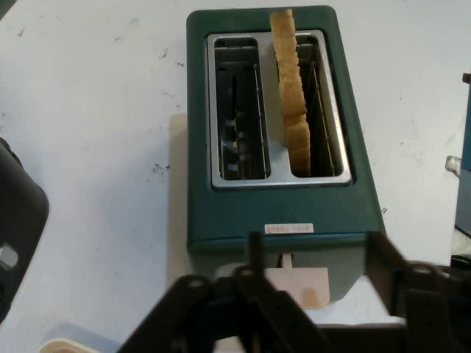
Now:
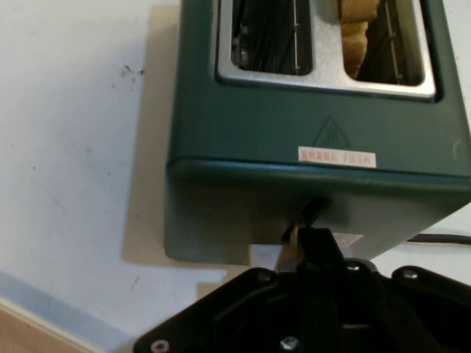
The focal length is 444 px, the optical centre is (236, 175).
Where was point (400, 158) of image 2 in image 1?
[329, 224]
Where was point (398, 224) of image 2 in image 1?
[345, 265]
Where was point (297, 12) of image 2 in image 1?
[262, 133]
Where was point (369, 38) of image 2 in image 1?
[314, 141]
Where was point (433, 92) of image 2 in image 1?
[349, 178]
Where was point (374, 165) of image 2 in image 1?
[312, 231]
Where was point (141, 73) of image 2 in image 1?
[167, 168]
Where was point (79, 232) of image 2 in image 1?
[134, 293]
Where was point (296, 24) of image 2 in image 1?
[262, 140]
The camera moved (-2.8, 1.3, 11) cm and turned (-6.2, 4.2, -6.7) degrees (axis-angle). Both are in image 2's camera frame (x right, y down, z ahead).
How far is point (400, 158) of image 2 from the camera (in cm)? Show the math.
In image 1: (329, 224)
Lens distortion: small
Without the rotation = (329, 224) rotated by (6.2, -4.2, 6.7) degrees = (292, 184)
Shift in x = 292 - 400 = -108 px
Pixels from centre = 292 - 236 = 56 px
Depth = (focal length · move right - pixels from centre · move ahead) / shift = (444 · (-2.8) - 56 · 11) / (-108) = (-1243.2 - 616) / (-108) = -1859.2 / (-108) = 17.2 cm
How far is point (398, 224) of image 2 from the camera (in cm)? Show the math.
In image 1: (345, 265)
Lens distortion: small
Without the rotation = (345, 265) rotated by (6.2, -4.2, 6.7) degrees = (301, 225)
Shift in x = 301 - 398 = -97 px
Pixels from centre = 301 - 236 = 65 px
Depth = (focal length · move right - pixels from centre · move ahead) / shift = (444 · (-2.8) - 65 · 11) / (-97) = (-1243.2 - 715) / (-97) = -1958.2 / (-97) = 20.2 cm
